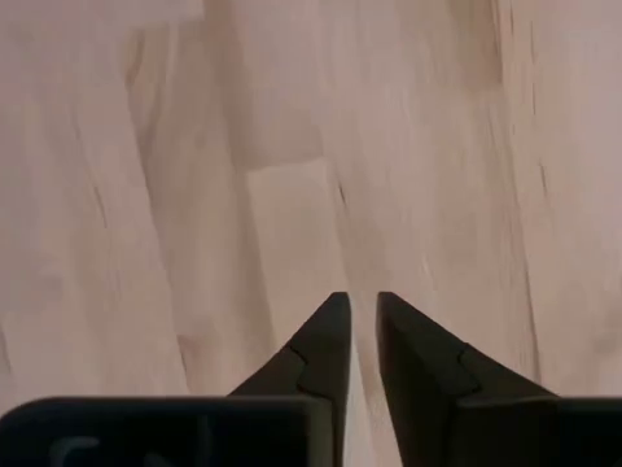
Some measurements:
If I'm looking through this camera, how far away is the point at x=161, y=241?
~22 cm
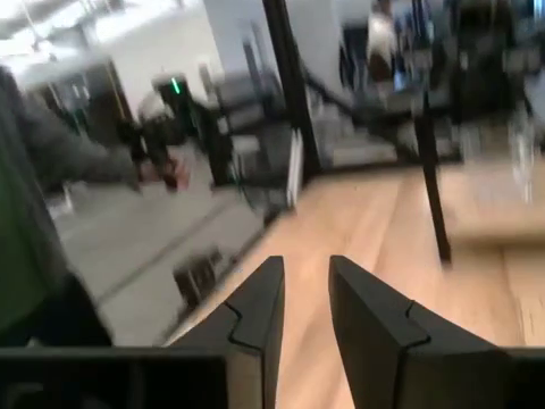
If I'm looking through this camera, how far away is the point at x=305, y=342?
~35 cm
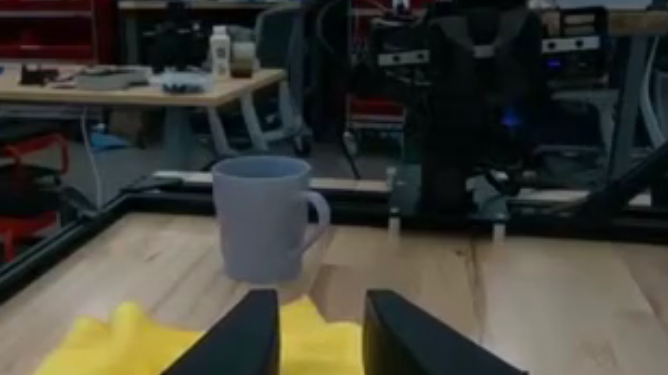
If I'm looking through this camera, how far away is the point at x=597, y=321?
~57 cm
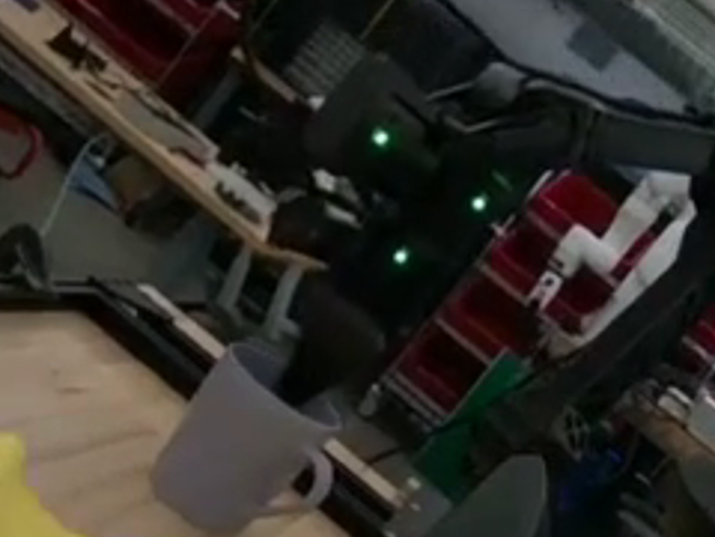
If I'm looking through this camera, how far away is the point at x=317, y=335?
~59 cm
